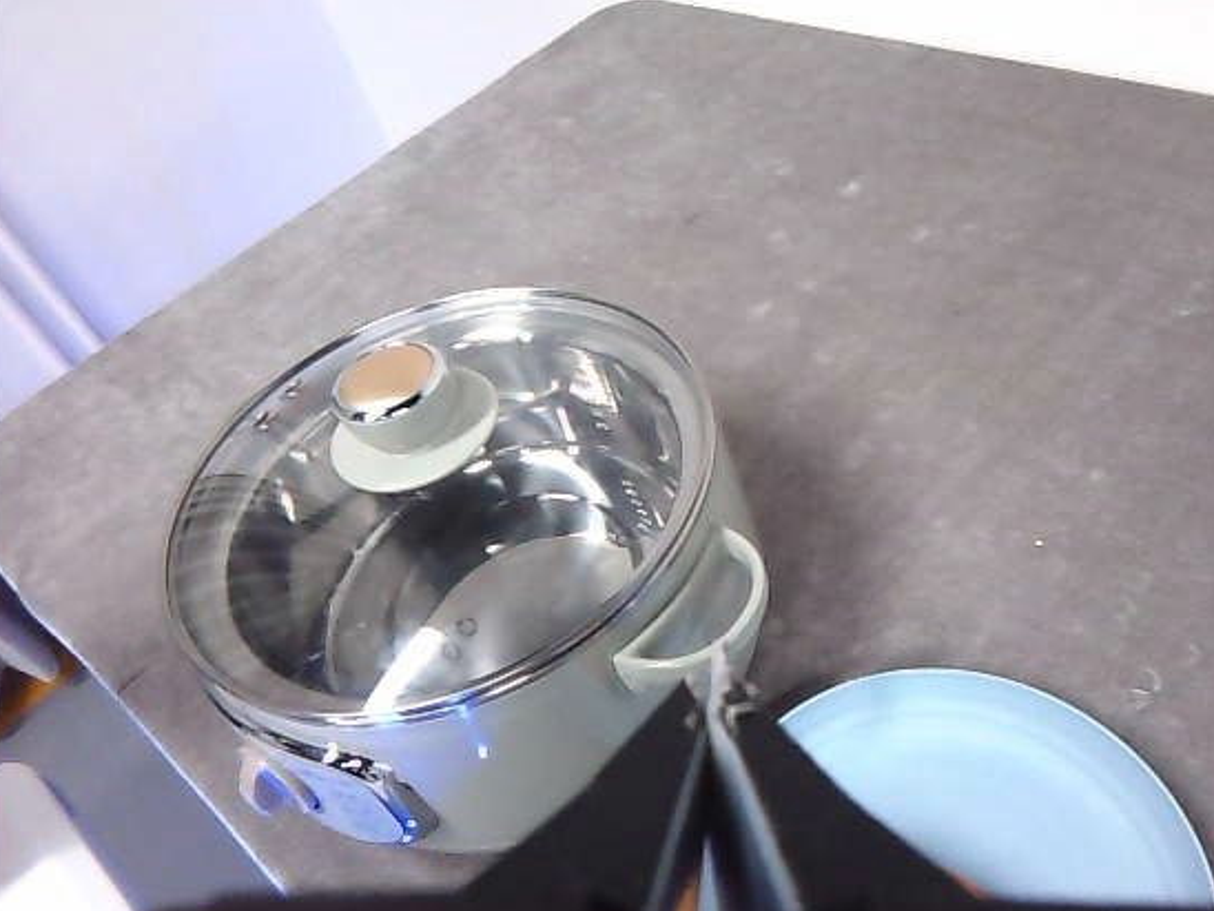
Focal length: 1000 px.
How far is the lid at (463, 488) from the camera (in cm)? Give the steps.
Physical size ≈ 23.3 cm
Opposite edges: (200, 664), (677, 346)
Apparent size = √((677 − 200)² + (664 − 346)²) = 573 px
Distance from the camera = focal length × physical size ÷ apparent size = 1000 × 23.3 ÷ 573 = 40.7 cm
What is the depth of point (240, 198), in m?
1.467
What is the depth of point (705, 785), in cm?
11.2
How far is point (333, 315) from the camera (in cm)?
75.9
